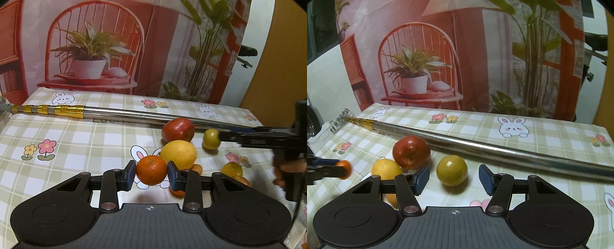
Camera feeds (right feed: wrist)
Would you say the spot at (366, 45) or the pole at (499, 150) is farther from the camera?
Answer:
The spot at (366, 45) is farther.
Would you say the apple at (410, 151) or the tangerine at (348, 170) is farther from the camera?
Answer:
The apple is farther.
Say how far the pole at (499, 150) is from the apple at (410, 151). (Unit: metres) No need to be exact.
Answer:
That's roughly 0.15 metres.
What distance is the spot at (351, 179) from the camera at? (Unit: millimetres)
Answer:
250 millimetres or so.
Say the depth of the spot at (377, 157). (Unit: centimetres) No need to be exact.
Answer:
30 centimetres, roughly.
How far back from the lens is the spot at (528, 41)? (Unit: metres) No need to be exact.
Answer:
Close to 0.37 metres.
